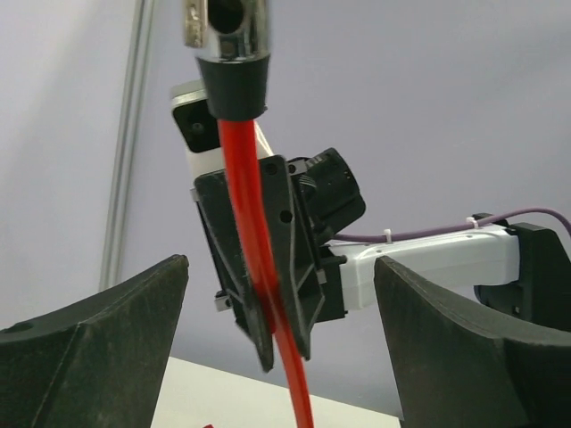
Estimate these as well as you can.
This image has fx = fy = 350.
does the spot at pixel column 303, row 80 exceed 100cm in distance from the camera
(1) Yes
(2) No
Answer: 2
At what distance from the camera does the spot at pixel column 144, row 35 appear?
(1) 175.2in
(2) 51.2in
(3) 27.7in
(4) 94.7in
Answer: 3
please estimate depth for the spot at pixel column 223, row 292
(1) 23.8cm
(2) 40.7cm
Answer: 1
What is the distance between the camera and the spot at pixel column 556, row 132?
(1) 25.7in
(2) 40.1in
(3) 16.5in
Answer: 1
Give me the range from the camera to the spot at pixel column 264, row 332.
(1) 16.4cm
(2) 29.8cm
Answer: 1
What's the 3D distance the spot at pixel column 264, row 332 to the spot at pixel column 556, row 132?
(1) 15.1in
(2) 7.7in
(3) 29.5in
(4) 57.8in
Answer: 3
